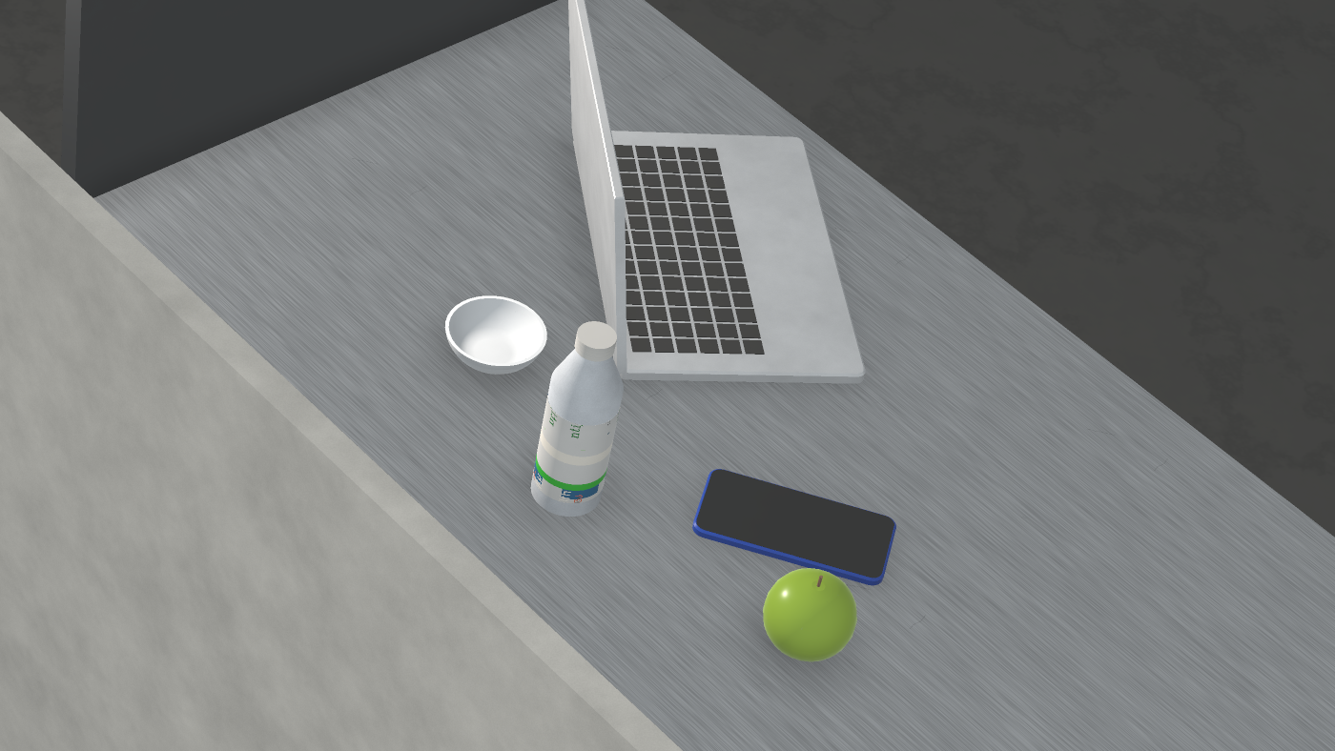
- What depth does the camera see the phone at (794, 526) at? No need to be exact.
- 2.4 m.
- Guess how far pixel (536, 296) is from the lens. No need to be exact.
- 2.5 m.
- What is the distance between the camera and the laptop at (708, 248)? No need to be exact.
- 2.6 m.
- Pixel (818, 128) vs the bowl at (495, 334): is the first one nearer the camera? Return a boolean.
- False
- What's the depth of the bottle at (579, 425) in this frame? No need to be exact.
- 2.3 m.
